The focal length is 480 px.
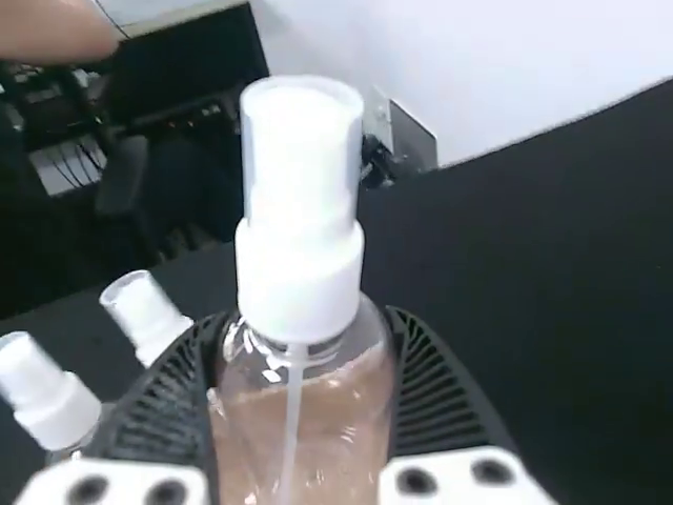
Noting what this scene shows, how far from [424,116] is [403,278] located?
2.941 ft

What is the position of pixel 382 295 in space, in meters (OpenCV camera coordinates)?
(0.035, 0.034, 0.324)

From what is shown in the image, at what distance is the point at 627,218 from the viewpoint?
319 mm

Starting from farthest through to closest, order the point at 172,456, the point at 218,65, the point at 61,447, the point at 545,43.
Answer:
the point at 218,65 → the point at 545,43 → the point at 61,447 → the point at 172,456

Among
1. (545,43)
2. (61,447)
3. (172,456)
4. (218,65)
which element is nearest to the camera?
(172,456)

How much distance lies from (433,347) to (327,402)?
0.03m

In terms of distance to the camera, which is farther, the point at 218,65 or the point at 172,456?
the point at 218,65

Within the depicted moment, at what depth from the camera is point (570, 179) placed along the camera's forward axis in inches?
14.06

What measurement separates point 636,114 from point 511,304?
22.3 cm

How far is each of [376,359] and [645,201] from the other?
0.987ft

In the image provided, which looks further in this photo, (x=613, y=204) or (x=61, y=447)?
(x=613, y=204)

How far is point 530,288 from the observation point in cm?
29.7

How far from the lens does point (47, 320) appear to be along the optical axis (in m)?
0.39

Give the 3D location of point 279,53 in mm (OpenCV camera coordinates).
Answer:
(-192, -723, 1807)

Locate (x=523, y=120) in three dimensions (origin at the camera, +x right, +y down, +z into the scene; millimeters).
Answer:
(314, -202, 778)

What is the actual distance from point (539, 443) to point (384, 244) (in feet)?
0.55

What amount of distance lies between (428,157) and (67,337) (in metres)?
0.99

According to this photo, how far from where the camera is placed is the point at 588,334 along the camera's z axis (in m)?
0.27

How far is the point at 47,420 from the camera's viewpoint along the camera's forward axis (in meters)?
0.17

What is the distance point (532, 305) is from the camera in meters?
0.29

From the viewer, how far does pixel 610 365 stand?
25.2 cm

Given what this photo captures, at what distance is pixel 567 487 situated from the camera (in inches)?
8.50
